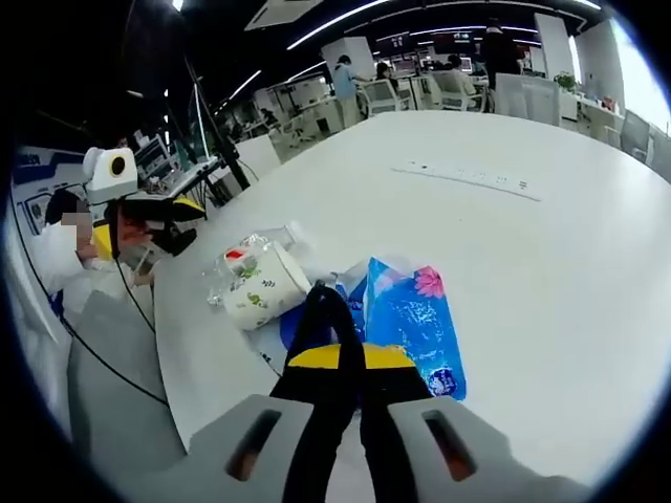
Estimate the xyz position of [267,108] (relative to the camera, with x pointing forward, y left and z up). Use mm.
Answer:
(4635, 2012, 3470)

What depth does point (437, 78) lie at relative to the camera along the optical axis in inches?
77.25

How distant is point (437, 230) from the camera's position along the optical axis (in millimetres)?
268

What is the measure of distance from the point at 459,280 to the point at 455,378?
4.44 inches

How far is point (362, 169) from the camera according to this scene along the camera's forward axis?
18.79 inches

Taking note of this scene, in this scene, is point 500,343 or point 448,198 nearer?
point 500,343

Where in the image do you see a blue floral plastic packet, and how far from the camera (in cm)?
[411, 316], 16.6 cm

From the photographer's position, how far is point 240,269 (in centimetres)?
26.6

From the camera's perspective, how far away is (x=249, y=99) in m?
4.267

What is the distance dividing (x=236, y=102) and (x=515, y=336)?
6062 millimetres

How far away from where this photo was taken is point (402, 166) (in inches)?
17.15

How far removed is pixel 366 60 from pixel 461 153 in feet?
18.644

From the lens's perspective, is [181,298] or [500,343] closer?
[500,343]

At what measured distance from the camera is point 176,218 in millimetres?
211

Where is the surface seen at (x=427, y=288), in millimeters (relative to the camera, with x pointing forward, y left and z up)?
(182, -70, -39)

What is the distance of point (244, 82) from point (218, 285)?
596.9 centimetres

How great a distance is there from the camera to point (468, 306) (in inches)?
7.15

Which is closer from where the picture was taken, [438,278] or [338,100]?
[438,278]
